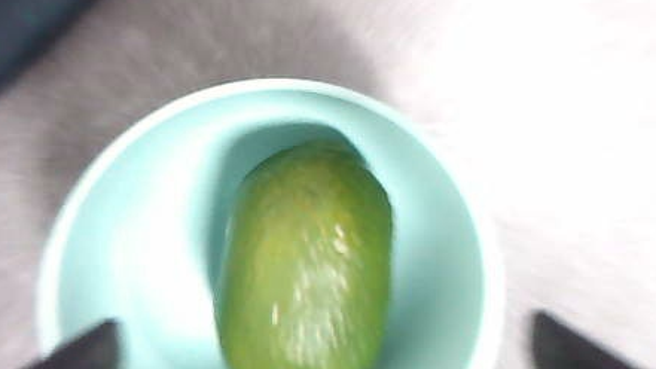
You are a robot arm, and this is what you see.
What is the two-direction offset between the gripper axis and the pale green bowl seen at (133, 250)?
68mm left; 36mm down

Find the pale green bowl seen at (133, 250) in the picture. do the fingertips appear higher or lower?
lower

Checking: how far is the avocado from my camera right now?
188mm

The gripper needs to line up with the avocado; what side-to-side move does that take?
6mm left

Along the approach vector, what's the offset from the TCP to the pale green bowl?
102mm

